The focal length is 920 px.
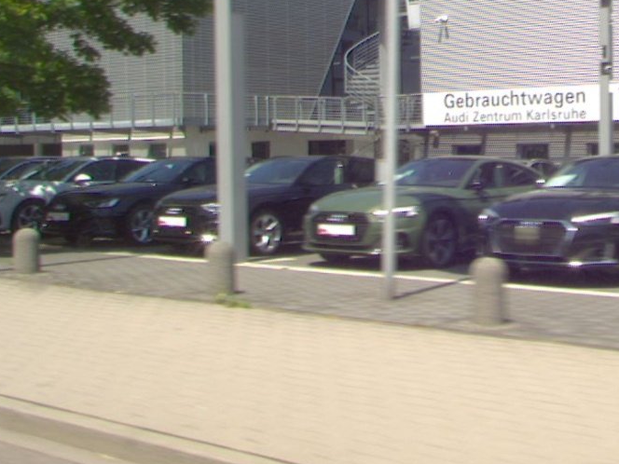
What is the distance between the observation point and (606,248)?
8867 millimetres

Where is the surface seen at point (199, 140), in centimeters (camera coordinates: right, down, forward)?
(-445, -375, 3983)

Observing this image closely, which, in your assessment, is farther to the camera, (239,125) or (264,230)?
(264,230)

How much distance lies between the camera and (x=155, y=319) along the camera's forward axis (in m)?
7.79

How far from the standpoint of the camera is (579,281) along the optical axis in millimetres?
9605

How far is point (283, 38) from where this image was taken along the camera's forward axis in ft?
140

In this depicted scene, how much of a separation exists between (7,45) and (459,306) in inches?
300

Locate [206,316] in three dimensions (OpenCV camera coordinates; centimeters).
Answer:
(-79, 65, 783)

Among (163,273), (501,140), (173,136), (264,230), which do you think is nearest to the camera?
(163,273)

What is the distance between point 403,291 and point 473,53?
21.4m

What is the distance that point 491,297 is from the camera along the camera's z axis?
260 inches

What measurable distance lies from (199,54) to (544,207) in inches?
1240

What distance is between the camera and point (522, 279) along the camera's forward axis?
999cm

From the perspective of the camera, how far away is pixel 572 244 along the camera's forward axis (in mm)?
8837

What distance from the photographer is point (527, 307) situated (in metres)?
7.69

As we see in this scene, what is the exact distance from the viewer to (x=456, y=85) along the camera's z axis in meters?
29.5

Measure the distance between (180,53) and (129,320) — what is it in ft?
106

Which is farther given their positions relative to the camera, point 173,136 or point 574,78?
point 173,136

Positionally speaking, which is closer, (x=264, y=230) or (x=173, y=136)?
(x=264, y=230)

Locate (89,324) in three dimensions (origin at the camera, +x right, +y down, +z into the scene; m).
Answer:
(-1.69, 0.69, 7.85)

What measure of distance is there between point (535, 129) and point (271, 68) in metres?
17.5

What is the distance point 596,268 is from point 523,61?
65.4ft

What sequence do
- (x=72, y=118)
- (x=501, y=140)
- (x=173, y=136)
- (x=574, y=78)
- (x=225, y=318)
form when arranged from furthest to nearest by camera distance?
(x=173, y=136), (x=501, y=140), (x=574, y=78), (x=72, y=118), (x=225, y=318)
